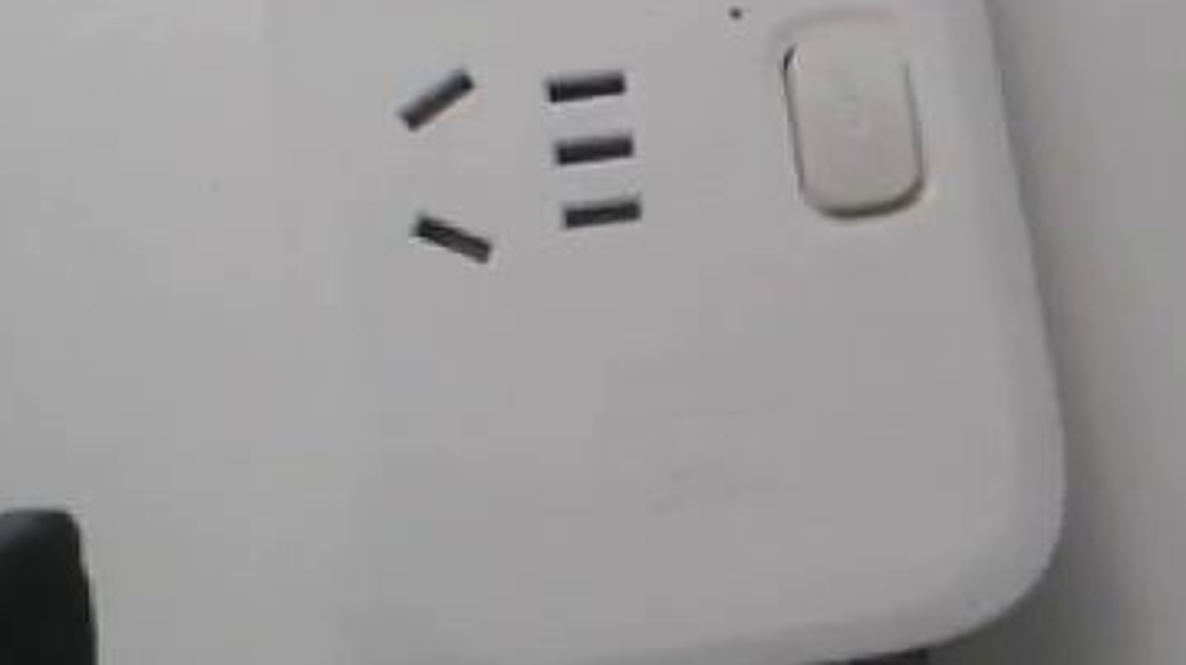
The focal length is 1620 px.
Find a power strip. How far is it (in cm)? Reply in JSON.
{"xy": [653, 169], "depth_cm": 15.7}
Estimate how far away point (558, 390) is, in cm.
15.2
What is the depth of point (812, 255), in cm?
15.6
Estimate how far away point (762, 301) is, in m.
0.155
